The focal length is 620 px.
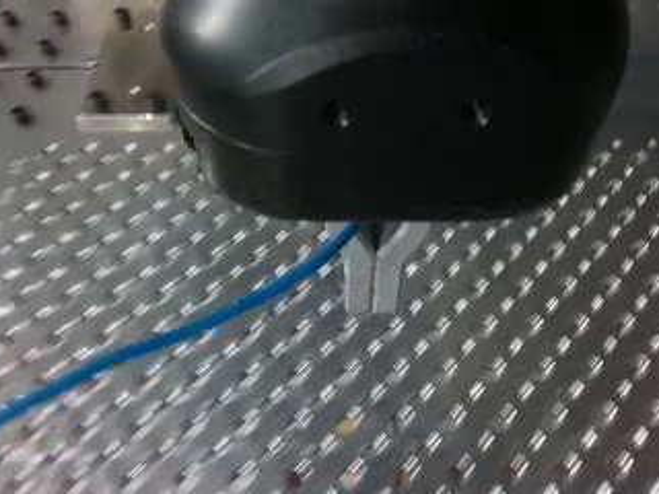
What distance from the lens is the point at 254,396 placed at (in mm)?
246

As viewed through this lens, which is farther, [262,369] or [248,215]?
[248,215]

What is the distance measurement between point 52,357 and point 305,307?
0.347ft

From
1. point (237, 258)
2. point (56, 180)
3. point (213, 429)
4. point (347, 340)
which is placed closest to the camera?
point (213, 429)

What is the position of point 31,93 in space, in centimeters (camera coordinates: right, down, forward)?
(-16.8, -8.6, 35.6)

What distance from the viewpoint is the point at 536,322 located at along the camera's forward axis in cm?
27.0

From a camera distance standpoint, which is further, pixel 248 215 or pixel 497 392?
pixel 248 215

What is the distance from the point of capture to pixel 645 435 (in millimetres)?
240

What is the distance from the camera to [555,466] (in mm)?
232

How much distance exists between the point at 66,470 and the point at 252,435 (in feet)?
0.222

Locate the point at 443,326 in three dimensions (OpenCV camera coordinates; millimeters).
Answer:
(49, 34, 268)

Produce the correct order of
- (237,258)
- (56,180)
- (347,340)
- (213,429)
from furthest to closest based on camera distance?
(56,180), (237,258), (347,340), (213,429)

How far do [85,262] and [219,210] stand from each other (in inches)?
2.58

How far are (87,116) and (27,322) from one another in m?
0.127

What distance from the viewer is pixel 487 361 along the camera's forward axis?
0.258m

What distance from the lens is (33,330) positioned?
262 mm

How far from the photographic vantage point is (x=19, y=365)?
0.825 feet

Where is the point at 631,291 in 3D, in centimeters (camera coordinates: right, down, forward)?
(13.5, 2.0, 28.2)

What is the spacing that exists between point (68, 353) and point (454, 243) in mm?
176

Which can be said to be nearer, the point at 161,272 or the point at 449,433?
the point at 449,433

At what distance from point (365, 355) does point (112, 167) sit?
16.4 centimetres

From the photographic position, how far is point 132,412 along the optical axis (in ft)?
0.788

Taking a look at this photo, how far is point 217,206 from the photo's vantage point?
30.6 centimetres
